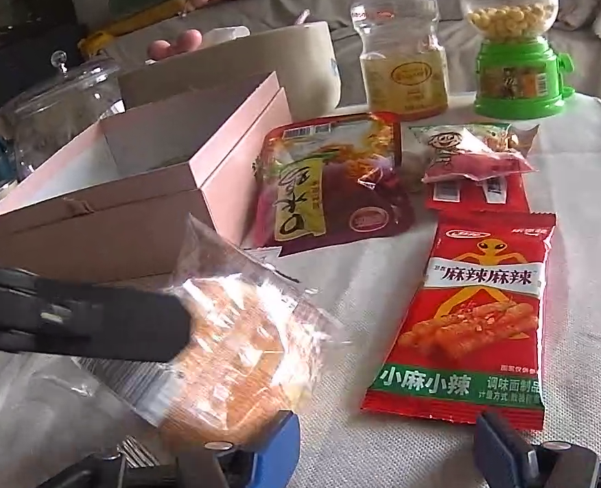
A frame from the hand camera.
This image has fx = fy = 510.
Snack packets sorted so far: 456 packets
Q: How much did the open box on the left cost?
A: Can't tell from the photo.
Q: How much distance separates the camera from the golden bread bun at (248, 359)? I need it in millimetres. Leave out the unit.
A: 158
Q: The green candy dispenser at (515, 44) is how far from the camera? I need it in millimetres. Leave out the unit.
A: 397
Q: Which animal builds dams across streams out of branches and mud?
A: The beaver
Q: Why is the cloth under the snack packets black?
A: It isn't black; it's a whitish cloth.
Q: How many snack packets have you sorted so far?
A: 456 packets
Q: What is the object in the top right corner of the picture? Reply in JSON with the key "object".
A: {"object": "green dispenser with a clear top full of small round yellowish pieces"}
